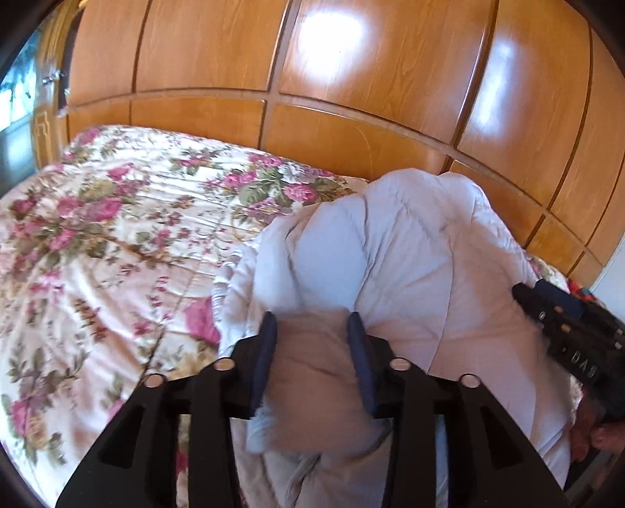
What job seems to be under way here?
Handling or folding padded fabric
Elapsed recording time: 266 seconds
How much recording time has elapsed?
The elapsed recording time is 266 seconds.
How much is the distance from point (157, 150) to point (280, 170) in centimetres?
About 26 centimeters.
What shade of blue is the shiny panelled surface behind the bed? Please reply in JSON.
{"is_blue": false, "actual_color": "orange-brown wood"}
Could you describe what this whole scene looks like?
Black gripper jaws are at a pale, quilted, padded piece of fabric on a bed. The bed has a cream cover with pink flowers and green leaves, and a glossy wooden panelled surface rises behind it. At the right edge there is another black device and part of a person's hand.
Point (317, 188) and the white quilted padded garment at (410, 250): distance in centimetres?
About 26 centimeters.
